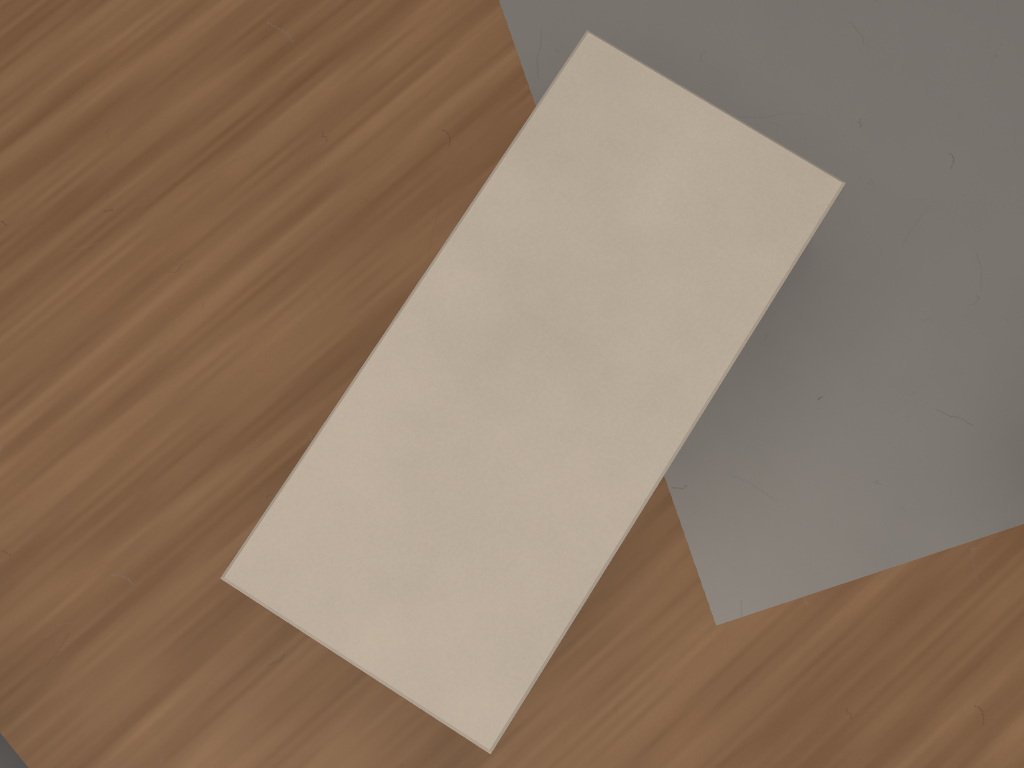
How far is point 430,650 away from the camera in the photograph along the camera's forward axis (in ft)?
1.374

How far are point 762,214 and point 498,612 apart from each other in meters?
0.126

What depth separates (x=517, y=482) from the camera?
42.8 centimetres

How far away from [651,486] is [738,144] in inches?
3.76

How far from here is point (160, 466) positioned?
483 mm

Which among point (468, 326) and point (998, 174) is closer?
point (468, 326)

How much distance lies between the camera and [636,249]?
44.0 cm

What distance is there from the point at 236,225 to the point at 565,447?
134 mm

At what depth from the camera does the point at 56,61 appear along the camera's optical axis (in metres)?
0.508

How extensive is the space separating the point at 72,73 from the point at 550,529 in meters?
0.211

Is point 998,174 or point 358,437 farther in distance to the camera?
point 998,174

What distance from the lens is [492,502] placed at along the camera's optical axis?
0.426 meters

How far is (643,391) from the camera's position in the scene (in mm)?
433

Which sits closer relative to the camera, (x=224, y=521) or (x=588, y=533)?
(x=588, y=533)

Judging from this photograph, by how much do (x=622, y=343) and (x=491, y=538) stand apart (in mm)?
61

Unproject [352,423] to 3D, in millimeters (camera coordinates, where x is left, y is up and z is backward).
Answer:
(41, -10, -431)

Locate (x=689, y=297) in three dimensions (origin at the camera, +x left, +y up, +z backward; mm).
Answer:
(-47, 23, -438)

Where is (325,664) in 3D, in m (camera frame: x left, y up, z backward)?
(0.053, -0.079, -0.471)

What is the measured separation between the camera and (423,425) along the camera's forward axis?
0.431 m

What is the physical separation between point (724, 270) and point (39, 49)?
0.223 meters

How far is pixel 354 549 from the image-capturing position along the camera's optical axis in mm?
424
